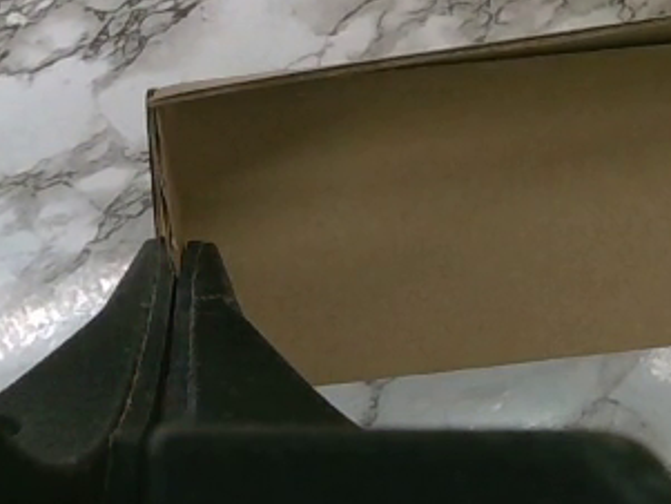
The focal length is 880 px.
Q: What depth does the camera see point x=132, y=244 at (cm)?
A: 34.3 centimeters
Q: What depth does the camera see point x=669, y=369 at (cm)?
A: 37.2 centimeters
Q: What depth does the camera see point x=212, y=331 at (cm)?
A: 10.2 centimeters
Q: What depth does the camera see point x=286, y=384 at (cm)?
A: 8.8 centimeters
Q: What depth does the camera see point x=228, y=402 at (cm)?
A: 8.2 centimeters
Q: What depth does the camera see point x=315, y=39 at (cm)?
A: 35.9 centimeters
